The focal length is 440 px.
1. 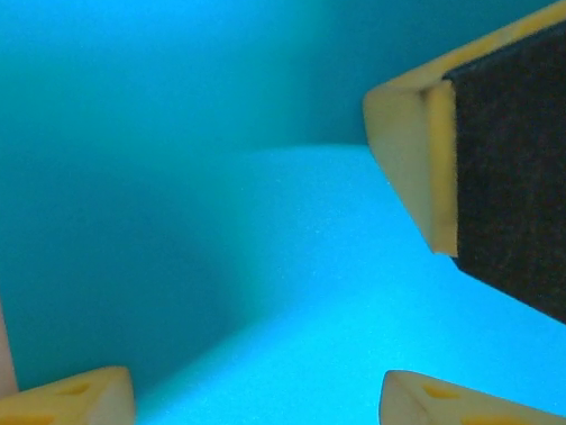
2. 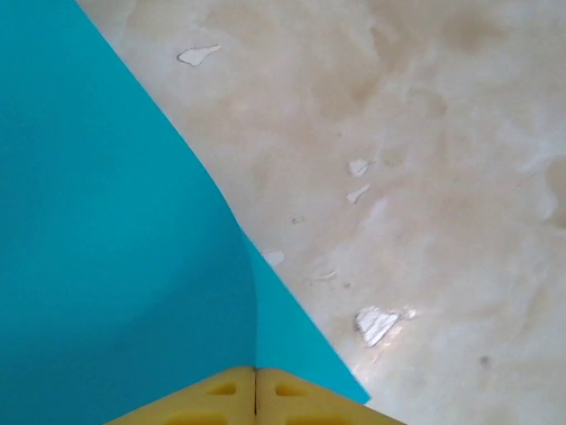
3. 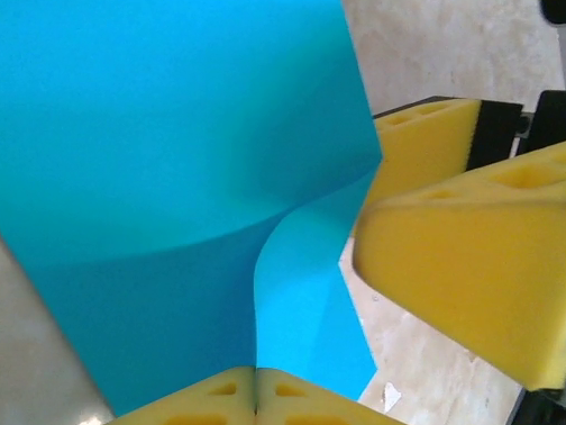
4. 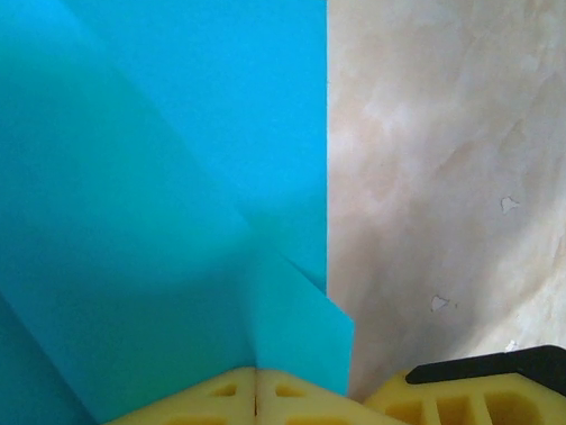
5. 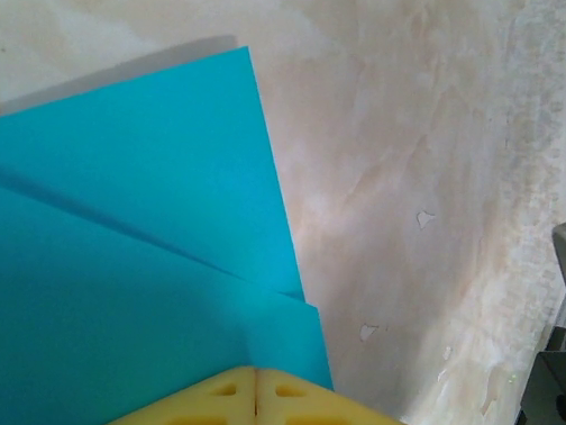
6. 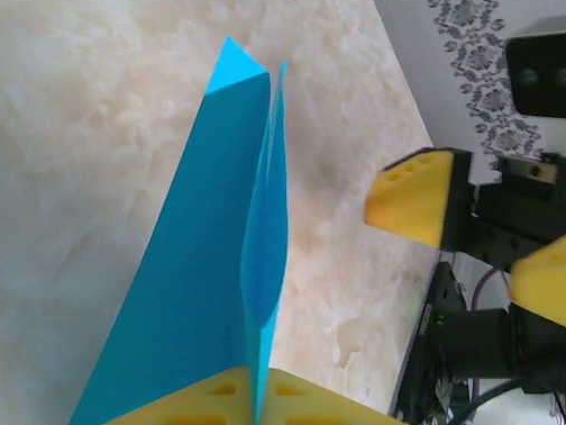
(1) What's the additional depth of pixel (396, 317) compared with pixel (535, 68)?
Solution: by 17 cm
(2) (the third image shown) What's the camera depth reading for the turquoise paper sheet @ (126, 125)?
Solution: I'd estimate 10 cm.
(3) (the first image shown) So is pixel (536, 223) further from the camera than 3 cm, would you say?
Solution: yes
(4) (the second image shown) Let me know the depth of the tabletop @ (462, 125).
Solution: Looks like 19 cm.
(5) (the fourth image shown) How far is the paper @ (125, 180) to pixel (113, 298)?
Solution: It comes to 2 cm.
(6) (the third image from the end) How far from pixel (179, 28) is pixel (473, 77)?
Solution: Just about 10 cm.
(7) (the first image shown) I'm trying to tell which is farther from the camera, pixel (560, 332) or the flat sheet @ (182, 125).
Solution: Pixel (560, 332) is farther.
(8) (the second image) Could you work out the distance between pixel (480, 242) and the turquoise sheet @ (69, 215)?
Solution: I get 15 cm.
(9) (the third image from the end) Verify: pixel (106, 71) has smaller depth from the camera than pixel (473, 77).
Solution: yes
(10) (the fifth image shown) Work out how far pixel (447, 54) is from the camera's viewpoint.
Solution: About 17 cm.
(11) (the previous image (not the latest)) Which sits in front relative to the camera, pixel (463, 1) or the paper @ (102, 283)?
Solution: It looks like the paper @ (102, 283) is nearer.
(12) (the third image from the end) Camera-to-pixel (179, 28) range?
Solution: Roughly 7 cm from the viewpoint.
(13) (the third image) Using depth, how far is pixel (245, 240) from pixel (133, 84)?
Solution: My estimate is 5 cm.
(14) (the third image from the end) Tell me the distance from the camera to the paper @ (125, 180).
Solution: It's 6 cm away.
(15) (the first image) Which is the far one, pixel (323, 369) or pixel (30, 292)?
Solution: The more distant is pixel (323, 369).
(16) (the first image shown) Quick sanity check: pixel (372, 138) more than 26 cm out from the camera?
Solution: no
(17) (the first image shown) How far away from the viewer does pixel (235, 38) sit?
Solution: Approximately 10 cm.
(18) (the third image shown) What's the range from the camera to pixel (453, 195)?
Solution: That's 8 cm.
